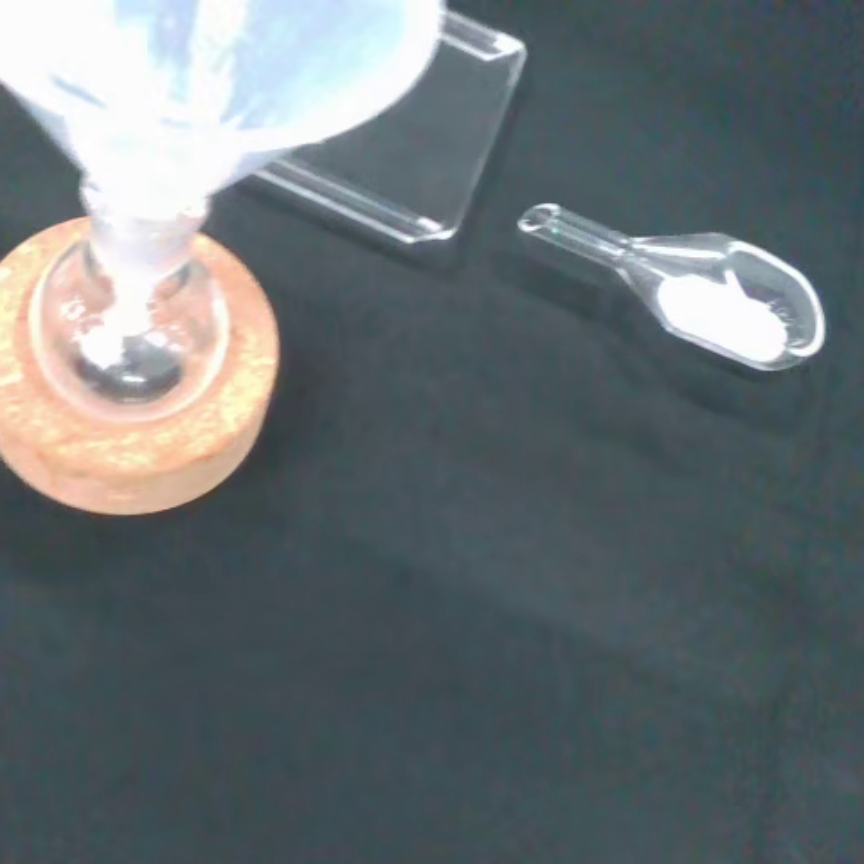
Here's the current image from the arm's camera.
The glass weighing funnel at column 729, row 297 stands 0.9 inches high.
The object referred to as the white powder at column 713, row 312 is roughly 1.9 inches long.
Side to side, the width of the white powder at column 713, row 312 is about 0.8 inches.
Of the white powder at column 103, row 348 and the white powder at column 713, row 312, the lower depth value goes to the white powder at column 103, row 348.
